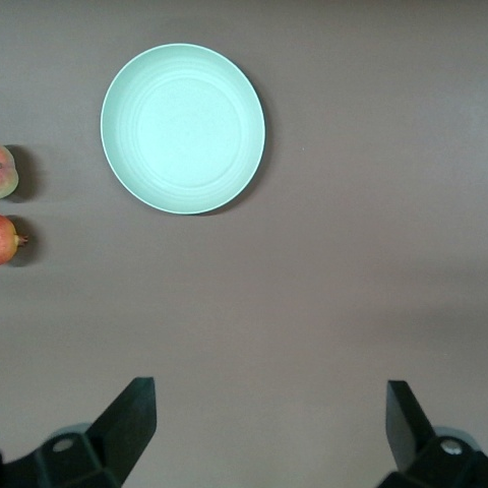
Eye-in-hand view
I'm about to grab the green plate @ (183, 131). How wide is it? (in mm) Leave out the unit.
226
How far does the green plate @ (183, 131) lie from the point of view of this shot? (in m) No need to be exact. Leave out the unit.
0.56
